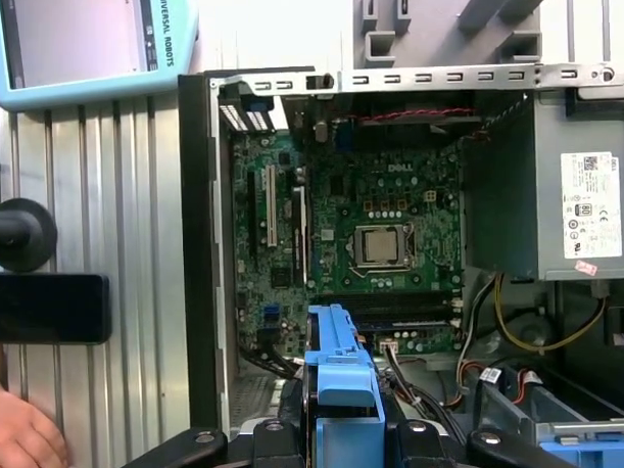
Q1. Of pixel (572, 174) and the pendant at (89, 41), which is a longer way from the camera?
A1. the pendant at (89, 41)

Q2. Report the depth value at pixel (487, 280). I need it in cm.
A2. 44.4 centimeters

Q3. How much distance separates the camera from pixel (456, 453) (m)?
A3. 0.107 meters

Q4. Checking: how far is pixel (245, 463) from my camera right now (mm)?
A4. 101 millimeters

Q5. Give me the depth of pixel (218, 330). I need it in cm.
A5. 28.7 centimeters

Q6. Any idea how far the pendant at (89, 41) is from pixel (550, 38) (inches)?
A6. 20.0 inches

